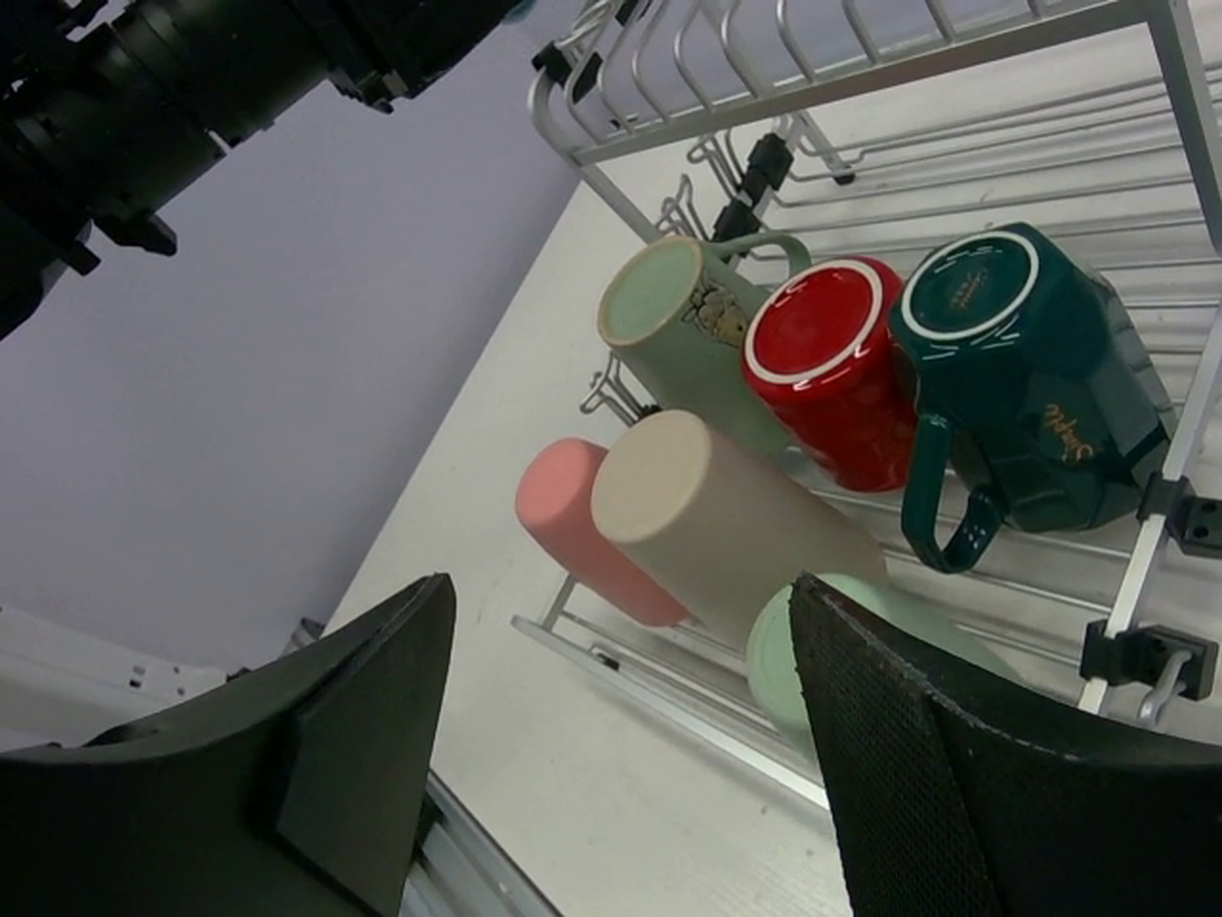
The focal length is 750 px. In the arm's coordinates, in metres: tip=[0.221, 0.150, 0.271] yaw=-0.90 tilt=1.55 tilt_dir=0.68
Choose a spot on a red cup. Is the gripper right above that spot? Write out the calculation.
Red cup: at (816, 352)
Going straight down, the gripper lands at: (1050, 811)
Error right in the image ~ -0.002 m
Error up in the image ~ 0.165 m
Image right, in the arm's axes = (cos(yaw), sin(yaw)) = (cos(-0.90), sin(-0.90)) = (0.622, -0.783)
Image up, in the arm's axes = (-sin(yaw), cos(yaw)) = (0.783, 0.622)
Move = error right * image right + error up * image up = -0.002 * (0.622, -0.783) + 0.165 * (0.783, 0.622) = (0.128, 0.104) m
New position = tip + move = (0.221, 0.150) + (0.128, 0.104) = (0.349, 0.254) m
Distance to move = sqrt(0.128**2 + 0.104**2) = 0.165 m
Lined up (within 0.02 m)? 0.165 >= 0.02, so no
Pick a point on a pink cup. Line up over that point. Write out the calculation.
Pink cup: at (558, 482)
Going straight down, the gripper lands at: (1050, 811)
Error right in the image ~ -0.133 m
Error up in the image ~ 0.145 m
Image right, in the arm's axes = (cos(yaw), sin(yaw)) = (cos(-0.90), sin(-0.90)) = (0.622, -0.783)
Image up, in the arm's axes = (-sin(yaw), cos(yaw)) = (0.783, 0.622)
Move = error right * image right + error up * image up = -0.133 * (0.622, -0.783) + 0.145 * (0.783, 0.622) = (0.031, 0.194) m
New position = tip + move = (0.221, 0.150) + (0.031, 0.194) = (0.252, 0.344) m
Distance to move = sqrt(0.031**2 + 0.194**2) = 0.196 m
Lined up to begin with (within 0.02 m)? 0.196 >= 0.02, so no
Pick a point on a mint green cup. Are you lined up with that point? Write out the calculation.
Mint green cup: at (676, 314)
Going straight down, the gripper lands at: (1050, 811)
Error right in the image ~ -0.059 m
Error up in the image ~ 0.215 m
Image right, in the arm's axes = (cos(yaw), sin(yaw)) = (cos(-0.90), sin(-0.90)) = (0.622, -0.783)
Image up, in the arm's axes = (-sin(yaw), cos(yaw)) = (0.783, 0.622)
Move = error right * image right + error up * image up = -0.059 * (0.622, -0.783) + 0.215 * (0.783, 0.622) = (0.132, 0.180) m
New position = tip + move = (0.221, 0.150) + (0.132, 0.180) = (0.353, 0.330) m
Distance to move = sqrt(0.132**2 + 0.180**2) = 0.223 m
Lined up (within 0.02 m)? 0.223 >= 0.02, so no
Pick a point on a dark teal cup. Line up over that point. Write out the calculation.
Dark teal cup: at (1041, 396)
Going straight down, the gripper lands at: (1050, 811)
Error right in the image ~ 0.070 m
Error up in the image ~ 0.094 m
Image right, in the arm's axes = (cos(yaw), sin(yaw)) = (cos(-0.90), sin(-0.90)) = (0.622, -0.783)
Image up, in the arm's axes = (-sin(yaw), cos(yaw)) = (0.783, 0.622)
Move = error right * image right + error up * image up = 0.070 * (0.622, -0.783) + 0.094 * (0.783, 0.622) = (0.117, 0.004) m
New position = tip + move = (0.221, 0.150) + (0.117, 0.004) = (0.338, 0.154) m
Distance to move = sqrt(0.117**2 + 0.004**2) = 0.117 m
Lined up to begin with (within 0.02 m)? 0.117 >= 0.02, so no
